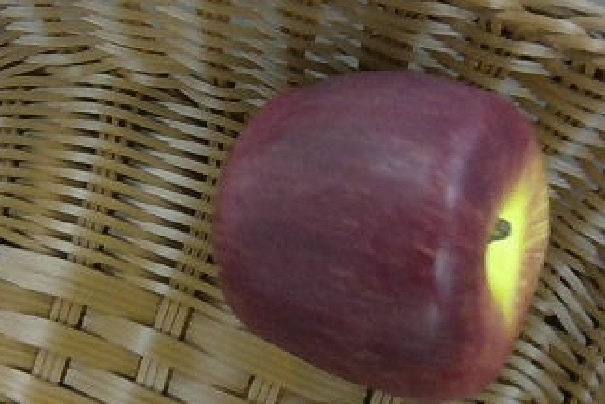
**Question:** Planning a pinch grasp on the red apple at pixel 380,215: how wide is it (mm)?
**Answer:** 78 mm

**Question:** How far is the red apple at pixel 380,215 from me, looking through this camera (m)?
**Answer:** The red apple at pixel 380,215 sits about 0.190 m away.

